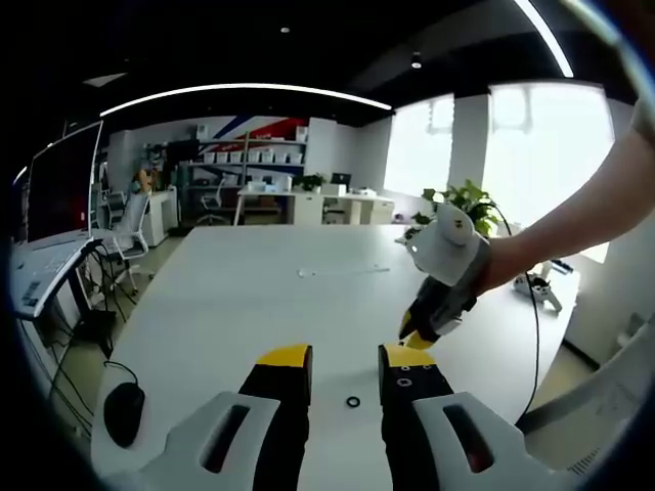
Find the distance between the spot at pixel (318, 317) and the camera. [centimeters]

43.6

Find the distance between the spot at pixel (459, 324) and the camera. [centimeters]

22.8

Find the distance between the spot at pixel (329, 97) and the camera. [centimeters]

428.0

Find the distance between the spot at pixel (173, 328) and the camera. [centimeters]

30.8

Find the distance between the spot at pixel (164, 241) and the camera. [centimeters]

271.3

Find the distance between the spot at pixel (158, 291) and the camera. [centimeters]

40.2

